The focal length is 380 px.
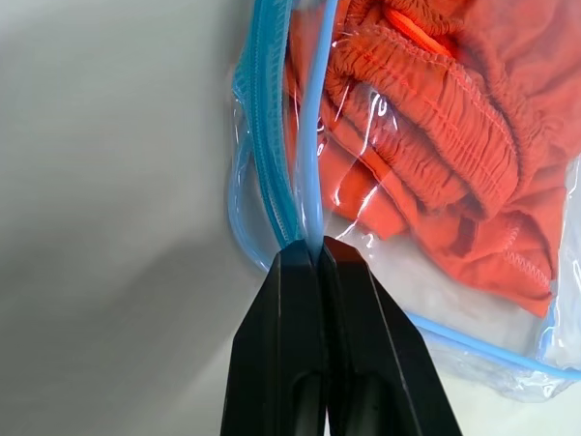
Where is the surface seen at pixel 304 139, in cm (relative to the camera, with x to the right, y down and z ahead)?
(0.3, -1.9, 9.5)

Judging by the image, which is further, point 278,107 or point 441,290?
point 441,290

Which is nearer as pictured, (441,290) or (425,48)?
(425,48)

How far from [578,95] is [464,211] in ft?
0.214

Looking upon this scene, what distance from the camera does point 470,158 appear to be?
0.128 metres

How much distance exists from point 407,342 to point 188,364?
2.85 inches

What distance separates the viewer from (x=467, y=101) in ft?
0.402

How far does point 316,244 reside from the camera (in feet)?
0.289

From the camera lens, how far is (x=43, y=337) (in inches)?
3.81

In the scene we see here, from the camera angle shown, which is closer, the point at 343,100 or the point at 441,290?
the point at 343,100

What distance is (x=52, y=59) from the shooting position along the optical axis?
0.106m

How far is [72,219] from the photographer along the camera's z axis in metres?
0.104

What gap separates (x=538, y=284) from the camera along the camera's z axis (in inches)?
6.38

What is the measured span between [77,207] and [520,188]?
15.0cm

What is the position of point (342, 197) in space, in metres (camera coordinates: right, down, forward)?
(0.017, -0.007, 0.126)

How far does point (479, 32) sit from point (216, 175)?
98 mm

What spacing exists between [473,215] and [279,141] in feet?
0.280

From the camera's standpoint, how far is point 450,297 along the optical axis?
0.161 metres

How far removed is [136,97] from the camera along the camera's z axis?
0.381ft

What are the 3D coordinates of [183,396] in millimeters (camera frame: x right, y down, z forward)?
(-31, 52, 109)

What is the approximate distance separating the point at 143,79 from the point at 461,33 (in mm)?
103
